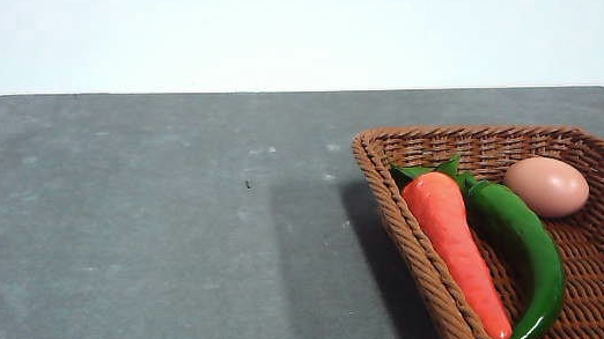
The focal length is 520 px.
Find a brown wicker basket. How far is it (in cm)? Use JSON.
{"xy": [442, 314], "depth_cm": 23.4}
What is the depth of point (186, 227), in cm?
41.6
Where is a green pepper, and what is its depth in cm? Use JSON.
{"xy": [529, 249], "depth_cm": 32.2}
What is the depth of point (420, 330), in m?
0.315
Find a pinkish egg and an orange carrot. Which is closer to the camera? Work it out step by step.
Pinkish egg: at (546, 186), depth: about 38.8 cm
Orange carrot: at (459, 249), depth: about 31.3 cm
Comparison: 31.3 < 38.8
Closer: orange carrot
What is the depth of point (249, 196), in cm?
46.2
